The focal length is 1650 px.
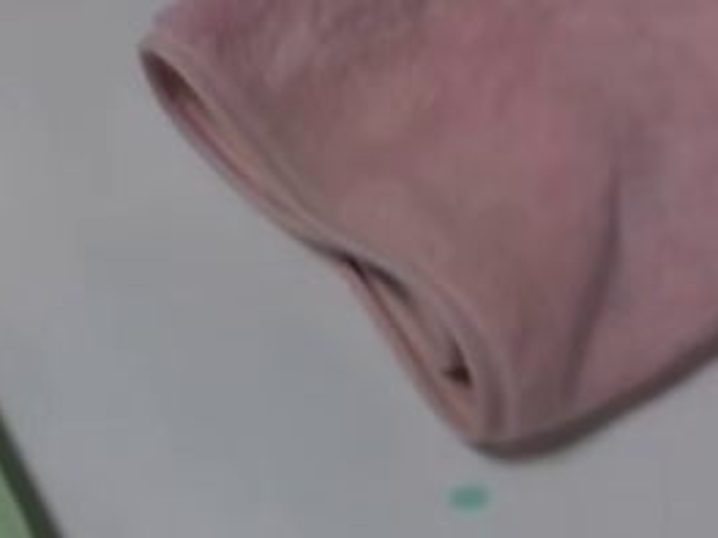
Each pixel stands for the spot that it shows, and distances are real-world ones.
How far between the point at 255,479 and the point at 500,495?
0.202 ft

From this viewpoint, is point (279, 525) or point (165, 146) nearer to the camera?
point (279, 525)

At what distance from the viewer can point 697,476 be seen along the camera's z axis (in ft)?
1.34

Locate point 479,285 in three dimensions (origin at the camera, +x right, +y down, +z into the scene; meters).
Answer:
(0.028, 0.004, 0.388)

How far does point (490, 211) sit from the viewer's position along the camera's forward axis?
0.41 meters

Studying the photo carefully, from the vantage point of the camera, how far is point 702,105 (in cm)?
43.1

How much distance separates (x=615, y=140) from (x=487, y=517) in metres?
0.10

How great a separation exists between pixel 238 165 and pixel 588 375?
0.367 ft

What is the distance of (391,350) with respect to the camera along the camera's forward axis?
430 millimetres

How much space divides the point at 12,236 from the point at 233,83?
7.9 cm

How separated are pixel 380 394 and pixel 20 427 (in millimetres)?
94

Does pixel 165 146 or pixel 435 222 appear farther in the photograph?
pixel 165 146

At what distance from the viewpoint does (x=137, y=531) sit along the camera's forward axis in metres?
0.41

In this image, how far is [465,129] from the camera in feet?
1.41

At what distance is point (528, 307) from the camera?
1.271 feet

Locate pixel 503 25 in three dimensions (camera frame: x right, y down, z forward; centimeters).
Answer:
(3.8, -6.4, 45.2)

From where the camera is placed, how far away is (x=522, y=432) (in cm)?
39.3

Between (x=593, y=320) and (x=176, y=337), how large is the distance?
0.363 feet

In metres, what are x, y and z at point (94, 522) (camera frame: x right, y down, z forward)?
(-0.066, 0.064, 0.409)

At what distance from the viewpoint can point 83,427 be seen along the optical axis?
423 mm
